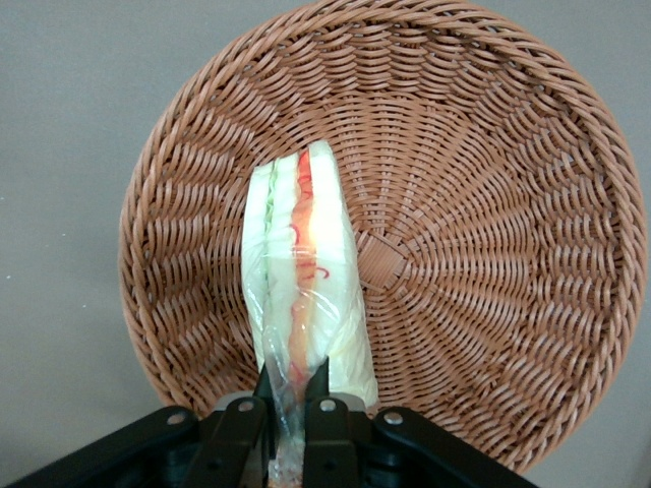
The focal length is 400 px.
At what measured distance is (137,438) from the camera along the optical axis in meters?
0.101

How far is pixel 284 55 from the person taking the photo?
0.213 m

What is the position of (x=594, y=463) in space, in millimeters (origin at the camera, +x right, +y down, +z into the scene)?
(200, 160, 295)

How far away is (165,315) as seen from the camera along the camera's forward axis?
231mm

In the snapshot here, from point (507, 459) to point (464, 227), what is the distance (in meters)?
0.141

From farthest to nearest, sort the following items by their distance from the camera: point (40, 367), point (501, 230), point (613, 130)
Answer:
point (40, 367) → point (501, 230) → point (613, 130)

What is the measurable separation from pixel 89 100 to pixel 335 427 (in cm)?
26.4

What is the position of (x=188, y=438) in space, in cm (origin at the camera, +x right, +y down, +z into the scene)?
(-3.8, 5.1, 10.6)

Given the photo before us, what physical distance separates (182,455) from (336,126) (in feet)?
0.654

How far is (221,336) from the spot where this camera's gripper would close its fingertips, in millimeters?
115

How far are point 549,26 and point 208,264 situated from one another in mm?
277

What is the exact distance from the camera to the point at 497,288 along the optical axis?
0.845 ft

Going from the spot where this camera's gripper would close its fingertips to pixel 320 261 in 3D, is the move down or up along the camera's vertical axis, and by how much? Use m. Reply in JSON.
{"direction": "up", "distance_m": 0.047}

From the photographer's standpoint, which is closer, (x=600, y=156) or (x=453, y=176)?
(x=600, y=156)

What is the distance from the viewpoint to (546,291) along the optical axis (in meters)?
0.256

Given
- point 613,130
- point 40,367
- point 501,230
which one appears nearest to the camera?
point 613,130

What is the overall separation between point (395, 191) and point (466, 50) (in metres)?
0.088

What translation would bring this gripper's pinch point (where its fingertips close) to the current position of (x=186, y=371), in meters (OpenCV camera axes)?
(-0.072, 0.020, 0.070)

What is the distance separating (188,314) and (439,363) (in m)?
0.168

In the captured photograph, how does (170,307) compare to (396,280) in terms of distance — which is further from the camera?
(396,280)

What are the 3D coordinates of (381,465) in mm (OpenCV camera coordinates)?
(15, 58, 106)

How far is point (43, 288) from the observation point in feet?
0.882

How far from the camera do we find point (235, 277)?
0.257m

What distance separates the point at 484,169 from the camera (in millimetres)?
253

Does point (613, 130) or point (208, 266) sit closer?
point (613, 130)

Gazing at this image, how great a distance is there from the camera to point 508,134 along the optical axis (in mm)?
248

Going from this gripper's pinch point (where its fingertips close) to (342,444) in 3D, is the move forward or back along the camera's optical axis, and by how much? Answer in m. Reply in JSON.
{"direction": "back", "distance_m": 0.070}
